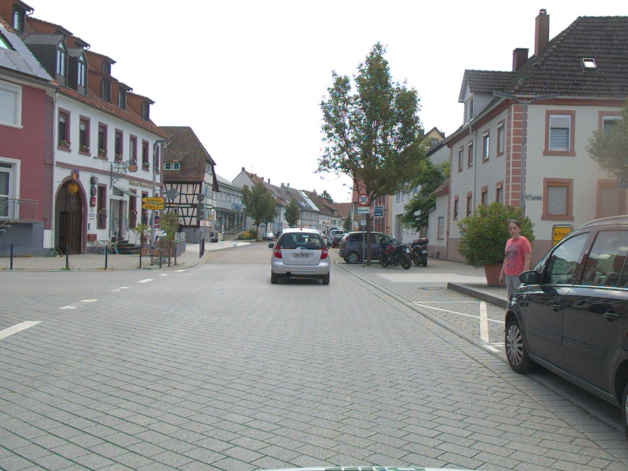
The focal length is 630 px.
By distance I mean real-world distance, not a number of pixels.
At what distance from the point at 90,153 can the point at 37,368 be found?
30418 mm

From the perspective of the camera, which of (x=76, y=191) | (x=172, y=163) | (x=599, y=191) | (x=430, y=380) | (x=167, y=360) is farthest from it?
(x=172, y=163)

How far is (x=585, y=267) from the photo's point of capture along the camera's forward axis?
531 cm

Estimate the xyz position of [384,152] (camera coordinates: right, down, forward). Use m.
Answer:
(3.16, -3.53, 28.27)

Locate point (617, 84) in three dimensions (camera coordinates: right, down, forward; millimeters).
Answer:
(13237, -6297, 27060)

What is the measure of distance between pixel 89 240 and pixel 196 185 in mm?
34664

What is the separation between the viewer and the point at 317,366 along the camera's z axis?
718cm

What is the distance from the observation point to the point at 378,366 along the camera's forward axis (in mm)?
7104

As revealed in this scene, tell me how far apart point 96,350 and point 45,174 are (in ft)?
82.7

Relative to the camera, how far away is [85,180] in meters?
35.0

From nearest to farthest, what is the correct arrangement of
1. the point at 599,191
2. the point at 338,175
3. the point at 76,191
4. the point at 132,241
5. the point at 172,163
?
the point at 599,191
the point at 338,175
the point at 76,191
the point at 132,241
the point at 172,163

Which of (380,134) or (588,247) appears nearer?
(588,247)

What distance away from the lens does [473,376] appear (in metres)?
6.62

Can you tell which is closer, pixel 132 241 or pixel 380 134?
pixel 380 134

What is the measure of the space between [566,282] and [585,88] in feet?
78.3

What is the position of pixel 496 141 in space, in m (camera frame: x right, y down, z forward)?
(8.56, -4.22, 29.36)

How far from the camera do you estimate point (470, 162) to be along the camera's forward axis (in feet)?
114

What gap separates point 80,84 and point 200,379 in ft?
105

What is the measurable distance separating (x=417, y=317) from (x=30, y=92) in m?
24.9

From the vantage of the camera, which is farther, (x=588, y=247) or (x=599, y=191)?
(x=599, y=191)

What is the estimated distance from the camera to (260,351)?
8.12m

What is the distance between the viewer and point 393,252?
28044 mm

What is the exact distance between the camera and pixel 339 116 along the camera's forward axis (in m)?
29.8
